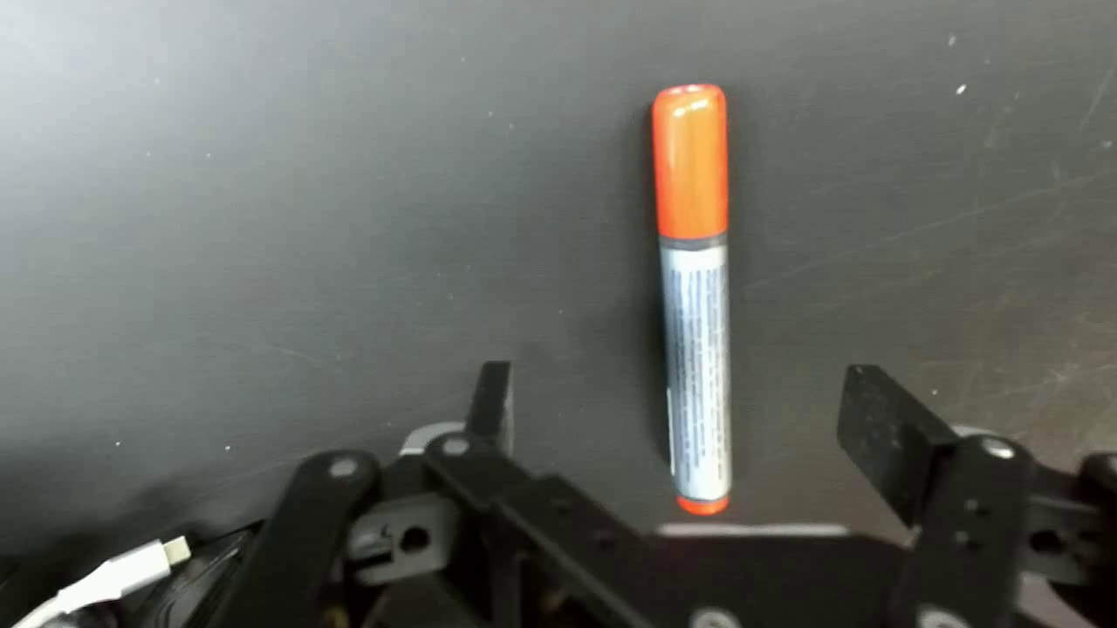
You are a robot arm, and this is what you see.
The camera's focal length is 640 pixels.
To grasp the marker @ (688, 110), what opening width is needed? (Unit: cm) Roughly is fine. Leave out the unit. 2
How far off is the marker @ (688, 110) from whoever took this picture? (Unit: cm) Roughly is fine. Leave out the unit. 16
